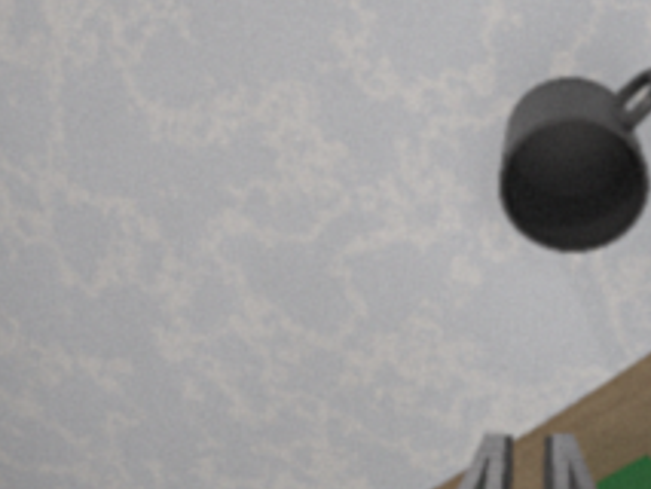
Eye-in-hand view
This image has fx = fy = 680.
- point (356, 13) or point (285, 178) nearer camera: point (356, 13)
- lens-to-point (404, 172) distance: 46 cm
- real distance the mug at (579, 163) to point (429, 282): 15 cm
